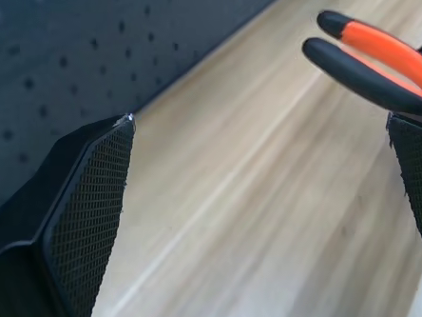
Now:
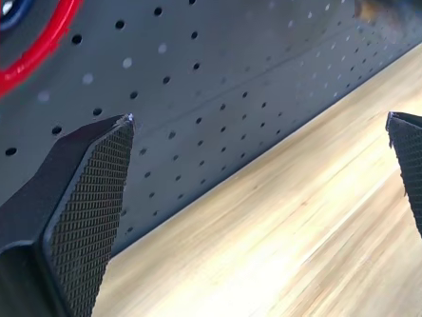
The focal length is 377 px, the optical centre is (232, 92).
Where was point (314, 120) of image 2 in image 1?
[232, 39]
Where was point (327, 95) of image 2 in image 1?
[243, 11]
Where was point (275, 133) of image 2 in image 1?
[191, 55]
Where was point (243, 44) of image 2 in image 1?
out of view
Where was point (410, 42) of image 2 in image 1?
out of view
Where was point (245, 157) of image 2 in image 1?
[162, 84]
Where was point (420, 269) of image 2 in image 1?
[347, 166]
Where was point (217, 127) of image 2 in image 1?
[121, 51]
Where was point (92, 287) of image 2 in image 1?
on the gripper
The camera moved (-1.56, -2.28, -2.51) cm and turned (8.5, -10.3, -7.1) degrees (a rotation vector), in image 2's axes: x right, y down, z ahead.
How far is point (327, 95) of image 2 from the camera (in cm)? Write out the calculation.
Match in image 1: (243, 11)
Lens distortion: small
Without the rotation = (243, 11) rotated by (-8.5, 10.3, 7.1) degrees = (318, 73)
Parallax in y = 73 - 95 = -22 px
Pixels from centre = 73 - 92 = -19 px
Depth = (focal length × move down - pixels from centre × move ahead) / parallax = (377 × (-2.28) - (-19) × (-2.51)) / (-22) = (-859.56 - 47.69) / (-22) = -907.25 / (-22) = 41.2 cm
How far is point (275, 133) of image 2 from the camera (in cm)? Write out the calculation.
Match in image 1: (191, 55)
Lens distortion: small
Without the rotation = (191, 55) rotated by (-8.5, 10.3, 7.1) degrees = (260, 111)
Parallax in y = 111 - 133 = -22 px
Pixels from centre = 111 - 92 = 19 px
Depth = (focal length × move down - pixels from centre × move ahead) / parallax = (377 × (-2.28) - 19 × (-2.51)) / (-22) = (-859.56 - (-47.69)) / (-22) = -811.87 / (-22) = 36.9 cm
